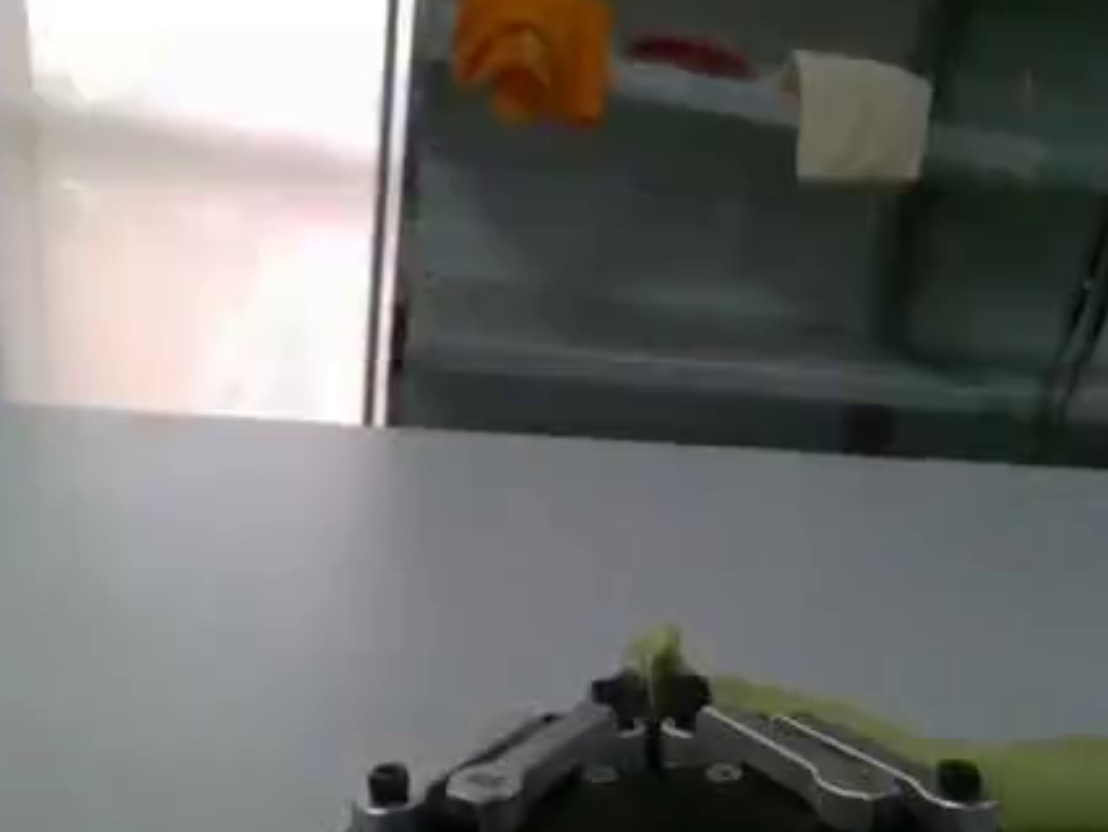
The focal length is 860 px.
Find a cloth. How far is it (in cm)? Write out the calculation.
Pixel: (530, 35)
Edge pixels: (455, 51), (609, 57)
Size in the image = sqrt((609 - 455)**2 + (57 - 51)**2) = 154 px
Physical size ~ 18.3 cm
Distance = focal length * physical size / size in the image = 860 * 18.3 / 154 = 102.2 cm
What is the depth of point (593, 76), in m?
1.031
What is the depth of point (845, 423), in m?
1.691
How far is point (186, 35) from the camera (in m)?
1.416
